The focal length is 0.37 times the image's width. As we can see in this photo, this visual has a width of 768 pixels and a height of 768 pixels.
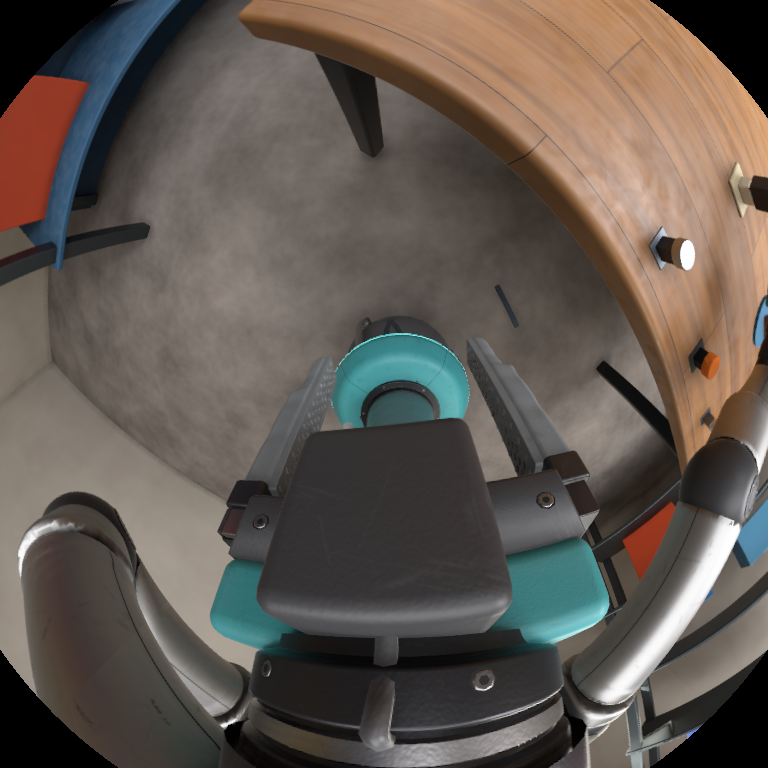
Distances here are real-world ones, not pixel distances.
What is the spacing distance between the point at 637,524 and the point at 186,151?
283.8cm

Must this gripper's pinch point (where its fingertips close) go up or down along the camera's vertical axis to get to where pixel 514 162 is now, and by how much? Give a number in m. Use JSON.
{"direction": "up", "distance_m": 0.187}

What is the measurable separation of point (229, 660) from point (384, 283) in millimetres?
2045

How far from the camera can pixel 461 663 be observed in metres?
0.022

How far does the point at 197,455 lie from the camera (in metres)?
1.401

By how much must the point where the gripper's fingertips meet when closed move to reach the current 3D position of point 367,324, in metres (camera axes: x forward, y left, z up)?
(0.690, 0.061, 0.170)

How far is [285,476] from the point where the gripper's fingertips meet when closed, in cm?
10.1

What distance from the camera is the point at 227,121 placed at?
571mm

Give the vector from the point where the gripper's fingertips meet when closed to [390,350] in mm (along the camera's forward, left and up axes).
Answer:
(450, -5, 59)

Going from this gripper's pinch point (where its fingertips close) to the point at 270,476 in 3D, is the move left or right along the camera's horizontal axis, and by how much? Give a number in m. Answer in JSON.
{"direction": "left", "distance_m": 0.048}

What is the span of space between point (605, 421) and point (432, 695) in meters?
1.671

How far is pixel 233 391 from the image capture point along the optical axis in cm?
114.9

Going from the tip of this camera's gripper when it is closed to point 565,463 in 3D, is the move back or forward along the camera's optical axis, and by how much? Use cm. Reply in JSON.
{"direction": "back", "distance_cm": 9.9}

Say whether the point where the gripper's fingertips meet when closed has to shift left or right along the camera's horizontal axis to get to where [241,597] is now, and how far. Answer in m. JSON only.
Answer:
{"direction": "left", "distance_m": 0.039}

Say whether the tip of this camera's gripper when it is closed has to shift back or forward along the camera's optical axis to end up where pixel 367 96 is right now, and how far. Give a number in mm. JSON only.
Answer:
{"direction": "forward", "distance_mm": 140}

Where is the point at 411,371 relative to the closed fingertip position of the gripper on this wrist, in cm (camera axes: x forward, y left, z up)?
(45.6, -5.2, 1.3)

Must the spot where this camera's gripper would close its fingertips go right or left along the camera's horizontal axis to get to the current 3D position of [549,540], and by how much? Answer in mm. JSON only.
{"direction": "right", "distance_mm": 24}

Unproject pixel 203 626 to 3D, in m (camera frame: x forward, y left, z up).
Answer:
(0.908, 1.000, -1.344)

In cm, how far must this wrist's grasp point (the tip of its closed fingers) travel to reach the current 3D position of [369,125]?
61.4

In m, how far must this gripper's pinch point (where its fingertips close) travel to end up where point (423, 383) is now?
0.477
